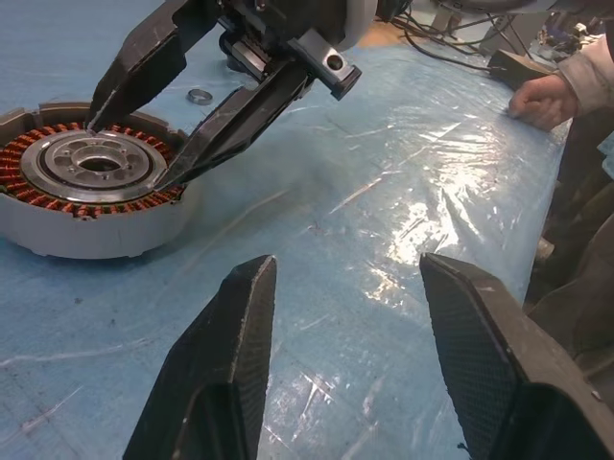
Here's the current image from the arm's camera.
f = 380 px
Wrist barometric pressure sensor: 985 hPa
Query: Pixel 376,103 is how far from the motor housing at 58,206? Round it.
Result: Taking depth into account, the motor housing at 58,206 and pixel 376,103 are 37 cm apart.
Query: Compare the motor housing at 58,206 with pixel 376,103: which one is closer to the camera?
Result: Of the motor housing at 58,206 and pixel 376,103, the lower depth value goes to the motor housing at 58,206.
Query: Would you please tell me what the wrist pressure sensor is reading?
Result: The wrist barometric pressure sensor reads 985 hPa.
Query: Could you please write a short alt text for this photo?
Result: A robotic gripper reaches over a round part with copper-coloured windings on a blue, plastic-covered table.
Query: How far away does pixel 238,135 sit from the point where this was shot? Round it.
Result: Measured from the camera, pixel 238,135 is 15 cm away.
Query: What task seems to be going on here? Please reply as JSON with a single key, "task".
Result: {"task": "handling or assembling an electric motor part with a robotic gripper"}
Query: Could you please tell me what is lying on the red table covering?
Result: The covering is blue; a motor part and a small ring lie on it.
